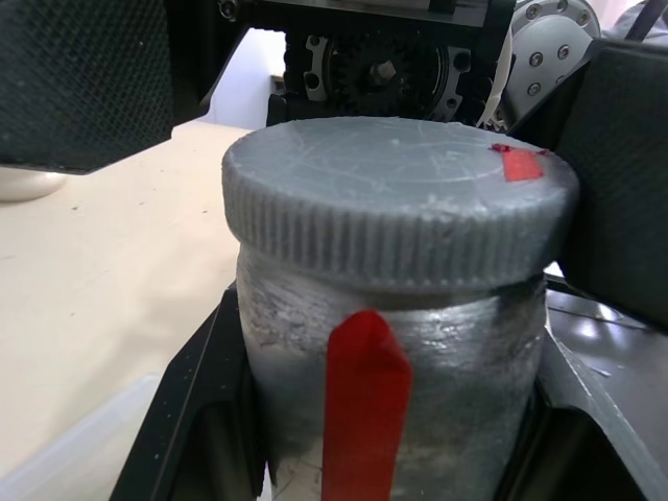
Q1. How far away does pixel 31,114 sit from the point where this was shot?
A1. Around 71 mm

Q2. Tell which is farther away: pixel 291,402 or pixel 97,347.
A2. Pixel 97,347

Q3. From the camera, how far is pixel 214,347?
A3. Around 67 mm

Q4. Tell me the distance from the viewpoint to pixel 305,464.
A4. Around 63 mm

Q5. distance camera pixel 563,351
A5. Around 68 mm

Q6. Please tell me the depth of pixel 197,354 as seen from the camera.
A6. Around 66 mm

Q7. How far is pixel 31,114 located from pixel 563,351?
A7. Around 99 mm

